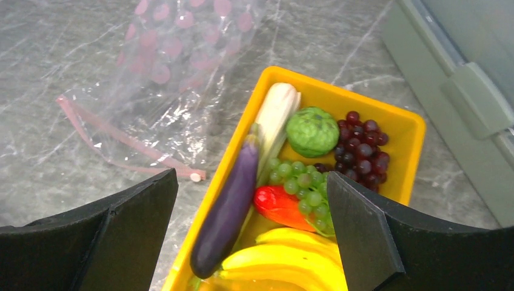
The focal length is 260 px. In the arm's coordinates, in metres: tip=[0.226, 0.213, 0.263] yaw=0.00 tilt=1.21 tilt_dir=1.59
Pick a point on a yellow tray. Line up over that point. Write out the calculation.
Yellow tray: pixel (400, 122)
Where the gripper would land: (265, 211)
Gap right in the picture ≈ 0.198 m
Gap up in the picture ≈ 0.125 m
Picture right, in the arm's axes = (cos(yaw), sin(yaw)) = (cos(0.00), sin(0.00)) = (1.000, 0.000)
Picture up, in the arm's axes = (-sin(yaw), cos(yaw)) = (0.000, 1.000)
Move = gap right × picture right + gap up × picture up = 0.198 × (1.000, 0.000) + 0.125 × (0.000, 1.000) = (0.198, 0.125) m
Goal = tip + move = (0.226, 0.213) + (0.198, 0.125) = (0.424, 0.338) m
Length of the move = √(0.198² + 0.125²) = 0.234 m
Already lined up (within 0.02 m)? 0.234 ≥ 0.02, so no
